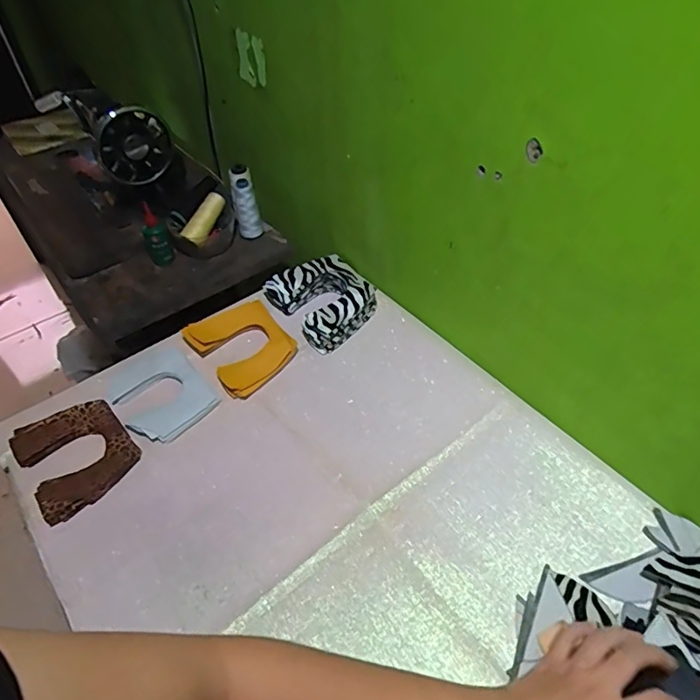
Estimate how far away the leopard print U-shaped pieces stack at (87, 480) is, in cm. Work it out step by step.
Edge pixels: (36, 500), (141, 449)
Physical size ≈ 15.4 cm
Size in pixels = √((141 - 36)² + (500 - 449)²) = 117 px
Focal length ≈ 520 px
Distance from the camera = focal length × physical size / size in pixels = 520 × 15.4 / 117 = 68.4 cm
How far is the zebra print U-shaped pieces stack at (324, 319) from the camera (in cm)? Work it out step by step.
Edge pixels: (284, 269), (350, 337)
Physical size ≈ 15.5 cm
Size in pixels = √((350 - 284)² + (337 - 269)²) = 95 px
Distance from the camera = focal length × physical size / size in pixels = 520 × 15.5 / 95 = 84.8 cm
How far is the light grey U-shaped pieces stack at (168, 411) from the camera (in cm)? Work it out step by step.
Edge pixels: (124, 425), (197, 369)
Physical size ≈ 13.0 cm
Size in pixels = √((197 - 124)² + (425 - 369)²) = 92 px
Distance from the camera = focal length × physical size / size in pixels = 520 × 13.0 / 92 = 73.5 cm
